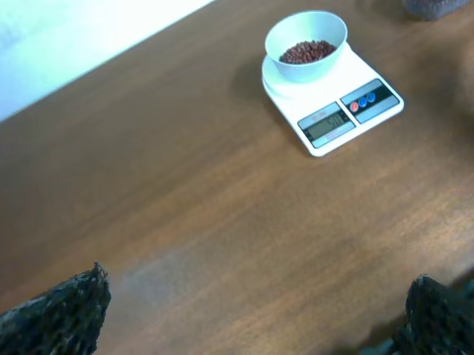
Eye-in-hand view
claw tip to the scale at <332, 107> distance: 41.4 cm
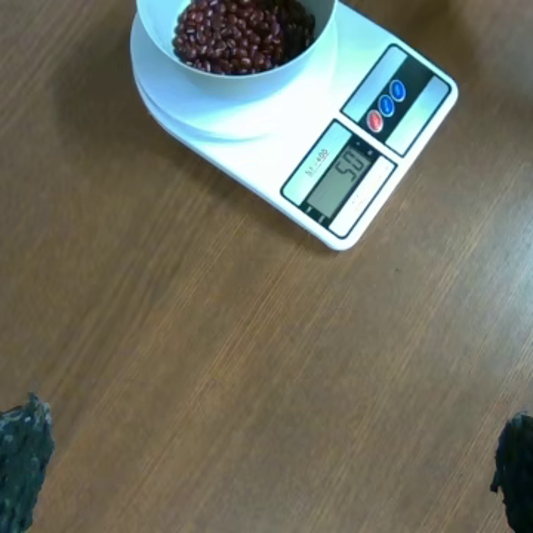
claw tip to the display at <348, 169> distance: 26.1 cm
